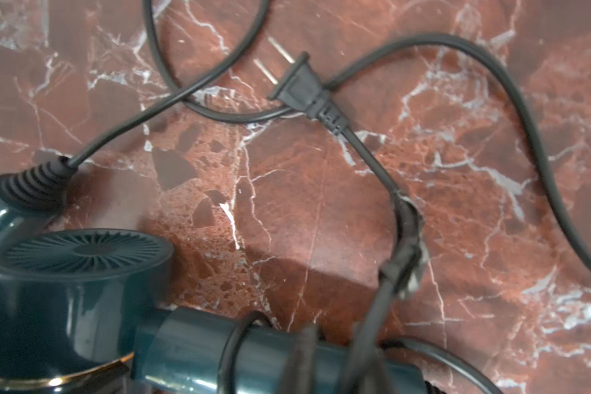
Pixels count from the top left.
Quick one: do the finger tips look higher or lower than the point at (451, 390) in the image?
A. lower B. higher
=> B.
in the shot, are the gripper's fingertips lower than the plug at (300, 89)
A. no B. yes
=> B.
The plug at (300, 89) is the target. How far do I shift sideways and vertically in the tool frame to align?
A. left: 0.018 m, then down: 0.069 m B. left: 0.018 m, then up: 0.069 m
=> B.
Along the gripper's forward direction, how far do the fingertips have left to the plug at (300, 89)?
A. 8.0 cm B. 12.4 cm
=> A.
